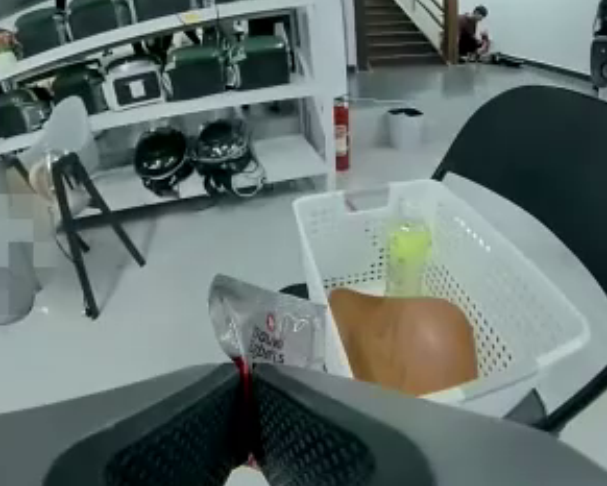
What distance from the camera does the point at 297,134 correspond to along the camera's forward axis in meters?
2.08

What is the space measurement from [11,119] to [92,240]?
824 mm

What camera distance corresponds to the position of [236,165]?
157.9 centimetres

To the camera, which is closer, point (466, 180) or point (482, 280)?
point (482, 280)

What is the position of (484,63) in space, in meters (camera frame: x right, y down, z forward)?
(2.729, -2.501, 3.962)

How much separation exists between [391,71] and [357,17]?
0.80 m

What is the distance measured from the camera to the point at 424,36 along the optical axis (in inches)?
158.45

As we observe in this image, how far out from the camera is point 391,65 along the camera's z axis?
3855mm

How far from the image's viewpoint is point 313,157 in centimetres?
176.6

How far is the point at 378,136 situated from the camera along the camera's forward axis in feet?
7.39

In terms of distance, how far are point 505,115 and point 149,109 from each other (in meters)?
1.45

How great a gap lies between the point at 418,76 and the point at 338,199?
3.84m

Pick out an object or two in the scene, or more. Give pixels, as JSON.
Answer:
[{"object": "small foil packet", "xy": [265, 326]}]

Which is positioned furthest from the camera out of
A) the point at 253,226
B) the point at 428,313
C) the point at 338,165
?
the point at 338,165

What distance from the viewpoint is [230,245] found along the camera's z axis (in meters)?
1.43

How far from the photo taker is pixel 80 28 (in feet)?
3.49

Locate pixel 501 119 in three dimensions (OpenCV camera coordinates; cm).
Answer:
(32.9, -19.0, 46.3)

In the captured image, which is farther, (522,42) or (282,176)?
(522,42)
